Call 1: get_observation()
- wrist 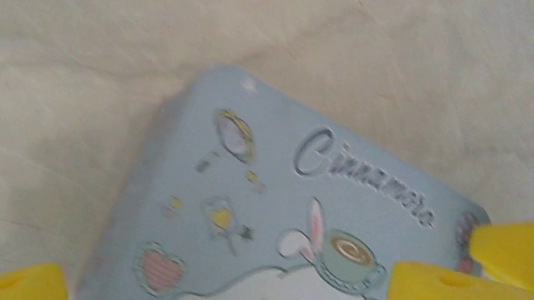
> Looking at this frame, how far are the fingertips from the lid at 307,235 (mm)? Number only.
70
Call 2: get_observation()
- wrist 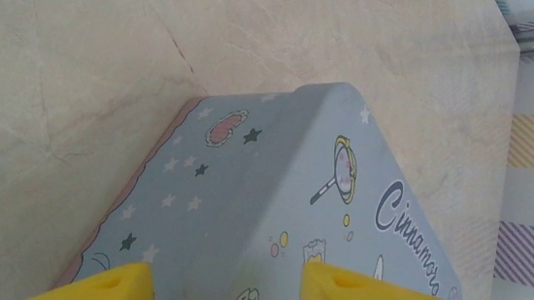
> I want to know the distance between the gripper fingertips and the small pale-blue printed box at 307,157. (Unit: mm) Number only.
40
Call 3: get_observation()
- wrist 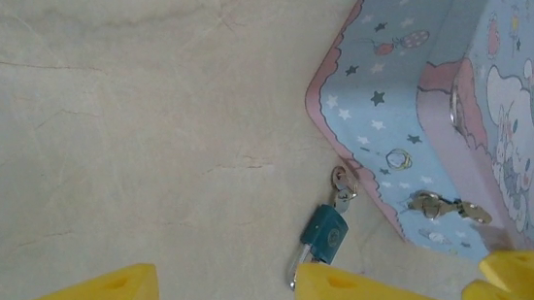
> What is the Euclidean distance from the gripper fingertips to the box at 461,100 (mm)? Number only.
115
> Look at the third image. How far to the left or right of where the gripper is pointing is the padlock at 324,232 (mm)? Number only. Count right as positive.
54
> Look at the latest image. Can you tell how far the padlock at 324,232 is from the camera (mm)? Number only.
205
